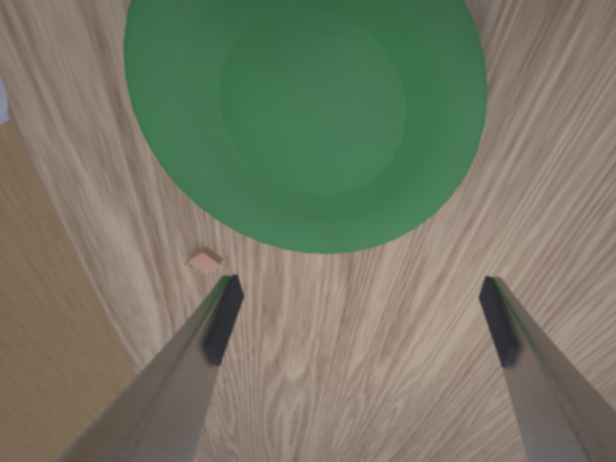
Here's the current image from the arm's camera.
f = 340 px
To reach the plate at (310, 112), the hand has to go left.
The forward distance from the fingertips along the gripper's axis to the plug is 135 millimeters.
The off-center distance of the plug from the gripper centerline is 145 millimeters to the left.
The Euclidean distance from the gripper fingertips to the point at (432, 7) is 146 millimeters.
